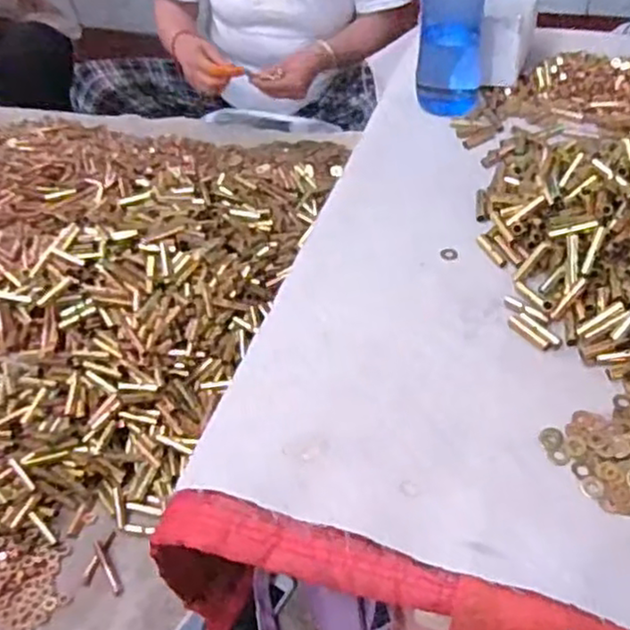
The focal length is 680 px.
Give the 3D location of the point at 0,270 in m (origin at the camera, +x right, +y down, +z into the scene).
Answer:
(-0.376, -0.051, 0.883)

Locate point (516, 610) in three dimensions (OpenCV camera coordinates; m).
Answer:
(0.130, 0.190, 0.415)

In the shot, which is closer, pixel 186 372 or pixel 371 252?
pixel 371 252

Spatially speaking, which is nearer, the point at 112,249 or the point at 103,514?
the point at 103,514

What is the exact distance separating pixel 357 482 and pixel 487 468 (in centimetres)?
9.6

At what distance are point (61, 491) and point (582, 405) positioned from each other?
1.757 ft

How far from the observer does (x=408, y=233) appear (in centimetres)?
67.7

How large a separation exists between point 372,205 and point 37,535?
0.479 m

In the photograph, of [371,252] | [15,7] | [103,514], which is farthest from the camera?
[15,7]

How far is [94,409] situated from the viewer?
772 millimetres

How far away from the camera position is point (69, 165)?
3.636ft

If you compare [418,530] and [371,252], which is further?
[371,252]

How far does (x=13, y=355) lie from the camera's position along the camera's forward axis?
819 millimetres

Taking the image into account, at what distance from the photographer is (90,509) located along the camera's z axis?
2.416ft

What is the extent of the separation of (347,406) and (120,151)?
0.762m

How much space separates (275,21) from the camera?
134.1cm

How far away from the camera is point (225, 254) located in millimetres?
845

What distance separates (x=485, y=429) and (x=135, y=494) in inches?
15.58

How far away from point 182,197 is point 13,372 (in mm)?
318

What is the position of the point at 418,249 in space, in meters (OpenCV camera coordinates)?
(0.105, -0.064, 0.663)

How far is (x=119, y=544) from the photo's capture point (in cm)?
69.9

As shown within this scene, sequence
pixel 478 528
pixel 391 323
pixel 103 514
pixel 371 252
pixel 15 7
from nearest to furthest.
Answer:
pixel 478 528 → pixel 391 323 → pixel 371 252 → pixel 103 514 → pixel 15 7

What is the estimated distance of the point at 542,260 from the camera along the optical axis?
1.997 feet
